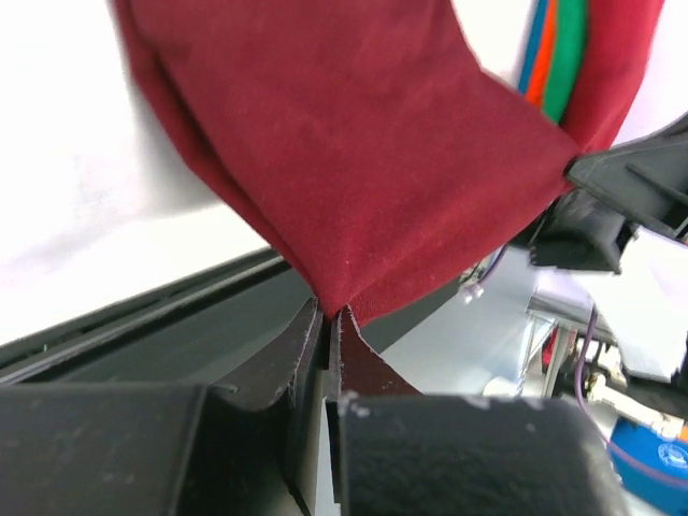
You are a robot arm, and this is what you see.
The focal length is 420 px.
Please report the distance between the lens and pixel (x=41, y=380). Give it in m. Digits only.

0.189

Distance of pixel (x=41, y=17) from the lens, in m? Digits only.

0.153

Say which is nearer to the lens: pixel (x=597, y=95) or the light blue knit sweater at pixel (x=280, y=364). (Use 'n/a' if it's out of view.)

n/a

